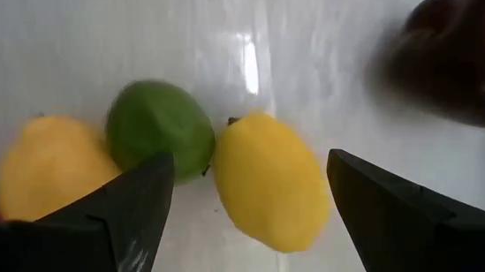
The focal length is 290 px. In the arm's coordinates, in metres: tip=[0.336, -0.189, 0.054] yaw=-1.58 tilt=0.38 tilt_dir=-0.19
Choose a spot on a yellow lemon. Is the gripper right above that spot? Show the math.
Yellow lemon: at (272, 179)
Where the gripper would land: (241, 155)
Error right in the picture ~ 0.012 m
Error up in the picture ~ -0.010 m
Picture right, in the arm's axes = (cos(yaw), sin(yaw)) = (cos(-1.58), sin(-1.58)) = (-0.009, -1.000)
Picture up, in the arm's axes = (-sin(yaw), cos(yaw)) = (1.000, -0.009)
Move = error right * picture right + error up * picture up = 0.012 * (-0.009, -1.000) + (-0.010) * (1.000, -0.009) = (-0.010, -0.012) m
Goal = tip + move = (0.336, -0.189) + (-0.010, -0.012) = (0.326, -0.201) m
Length of the move = sqrt((-0.010)**2 + (-0.012)**2) = 0.016 m
Lined up (within 0.02 m)? 0.016 < 0.02, so yes
